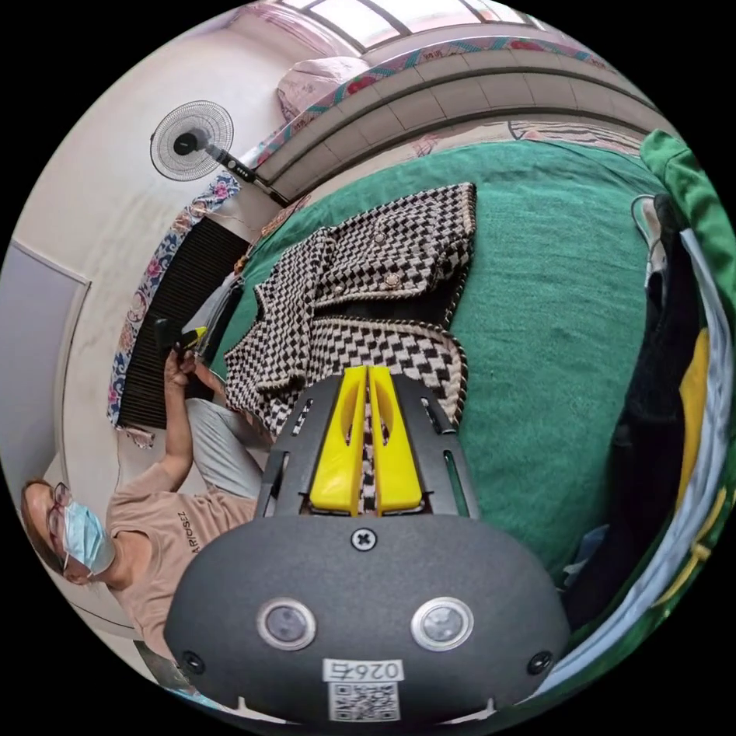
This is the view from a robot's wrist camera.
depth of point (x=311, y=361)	18in.
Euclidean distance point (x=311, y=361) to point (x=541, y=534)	19in.
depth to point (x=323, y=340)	17in.
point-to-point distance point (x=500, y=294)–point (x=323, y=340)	13in.
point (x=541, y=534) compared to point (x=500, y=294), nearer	Point (x=541, y=534).
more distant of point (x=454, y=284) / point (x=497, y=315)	Point (x=454, y=284).
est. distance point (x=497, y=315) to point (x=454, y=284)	3in.
